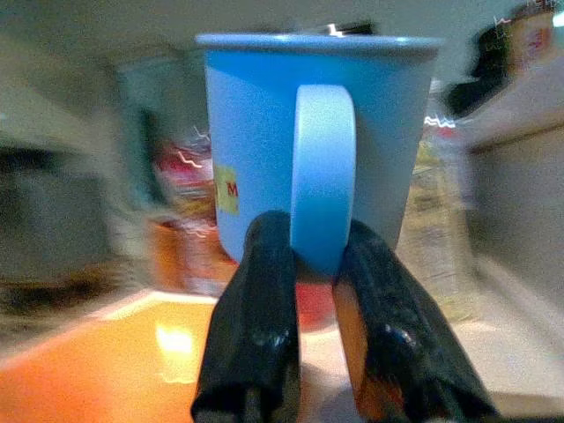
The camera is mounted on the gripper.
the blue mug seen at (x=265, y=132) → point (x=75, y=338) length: 10.6 inches
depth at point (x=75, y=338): 11.0 inches
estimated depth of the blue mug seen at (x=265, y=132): 4.0 inches
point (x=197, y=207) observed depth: 20.6 inches
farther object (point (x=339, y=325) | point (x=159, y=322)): Point (x=159, y=322)
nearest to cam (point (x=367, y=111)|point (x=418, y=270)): Point (x=367, y=111)
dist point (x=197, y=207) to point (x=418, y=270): 12.4 inches
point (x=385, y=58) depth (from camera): 3.6 inches
